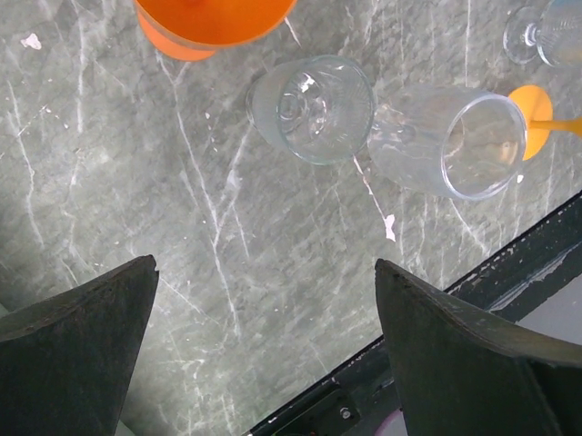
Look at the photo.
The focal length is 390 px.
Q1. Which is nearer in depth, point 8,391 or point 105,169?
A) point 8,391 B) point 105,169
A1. A) point 8,391

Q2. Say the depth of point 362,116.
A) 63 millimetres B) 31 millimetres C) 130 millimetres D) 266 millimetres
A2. D) 266 millimetres

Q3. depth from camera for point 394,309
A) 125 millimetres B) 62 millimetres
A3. A) 125 millimetres

